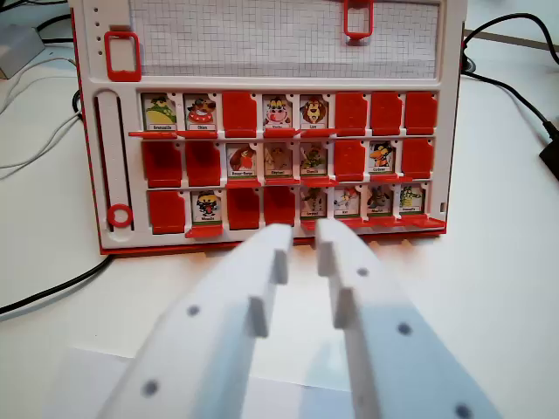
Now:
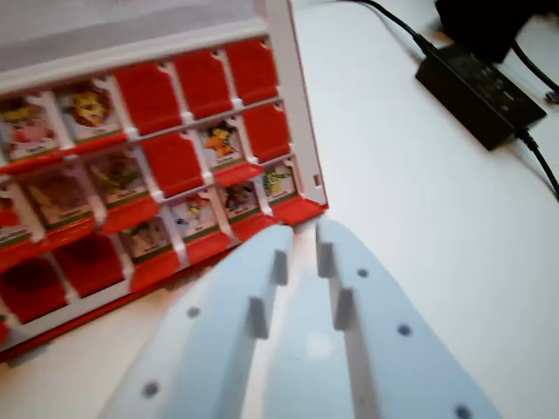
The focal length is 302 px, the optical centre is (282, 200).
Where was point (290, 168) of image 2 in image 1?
[424, 191]
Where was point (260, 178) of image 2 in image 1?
[399, 191]
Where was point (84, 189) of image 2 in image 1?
[293, 159]
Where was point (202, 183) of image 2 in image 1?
[361, 179]
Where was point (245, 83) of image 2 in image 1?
[412, 119]
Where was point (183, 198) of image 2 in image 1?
[344, 187]
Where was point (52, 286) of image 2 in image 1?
[254, 212]
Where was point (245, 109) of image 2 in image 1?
[406, 137]
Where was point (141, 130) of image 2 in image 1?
[338, 132]
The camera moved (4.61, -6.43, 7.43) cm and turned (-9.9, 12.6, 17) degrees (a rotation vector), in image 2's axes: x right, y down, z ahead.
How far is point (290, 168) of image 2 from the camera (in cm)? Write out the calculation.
In image 1: (424, 191)
Lens distortion: small
With the camera's turn undone = (424, 191) rotated by (9.9, -12.6, -17) degrees = (337, 111)
Shift in y = 111 - 168 = -57 px
Pixels from centre = 111 - 200 = -89 px
Depth = (focal length * move down - pixels from centre * move ahead) / shift = (302 * (-6.43) - (-89) * 7.43) / (-57) = (-1941.86 - (-661.27)) / (-57) = -1280.59 / (-57) = 22.5 cm
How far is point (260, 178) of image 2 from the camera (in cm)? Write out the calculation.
In image 1: (399, 191)
Lens distortion: small
With the camera's turn undone = (399, 191) rotated by (9.9, -12.6, -17) degrees = (316, 117)
Shift in y = 117 - 178 = -61 px
Pixels from centre = 117 - 200 = -83 px
Depth = (focal length * move down - pixels from centre * move ahead) / shift = (302 * (-6.43) - (-83) * 7.43) / (-61) = (-1941.86 - (-616.69)) / (-61) = -1325.17 / (-61) = 21.7 cm
